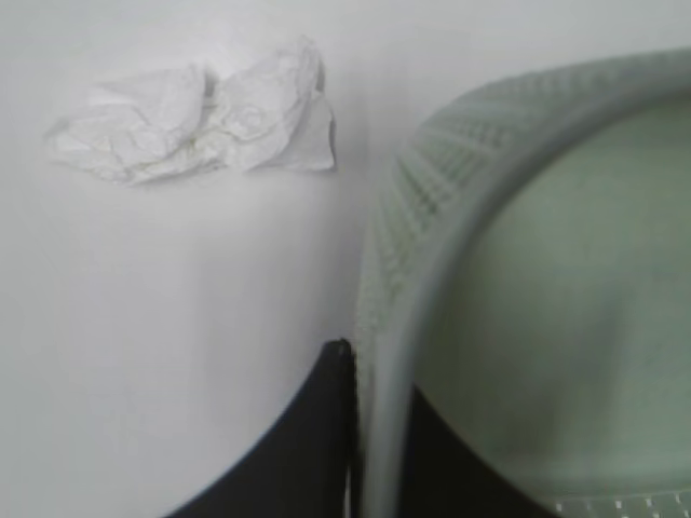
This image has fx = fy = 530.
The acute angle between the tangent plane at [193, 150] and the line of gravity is 52°.
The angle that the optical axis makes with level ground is 75°.
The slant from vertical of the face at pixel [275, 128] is 35°.
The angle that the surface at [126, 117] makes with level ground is 8°.
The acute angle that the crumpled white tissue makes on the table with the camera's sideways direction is 4°.
